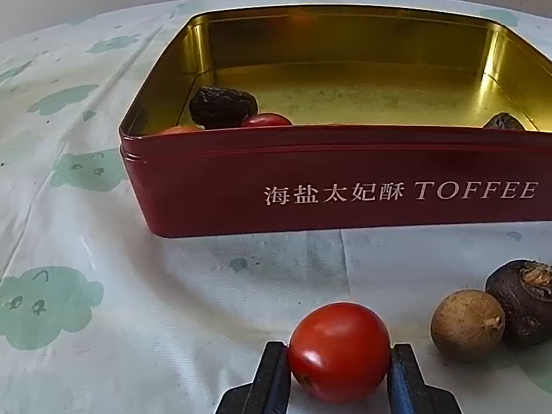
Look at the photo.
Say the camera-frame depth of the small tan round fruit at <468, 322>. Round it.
12 cm

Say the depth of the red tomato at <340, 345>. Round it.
11 cm

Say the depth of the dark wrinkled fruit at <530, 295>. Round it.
13 cm

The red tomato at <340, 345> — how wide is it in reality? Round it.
3 cm

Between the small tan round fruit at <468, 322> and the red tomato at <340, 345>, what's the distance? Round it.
4 cm

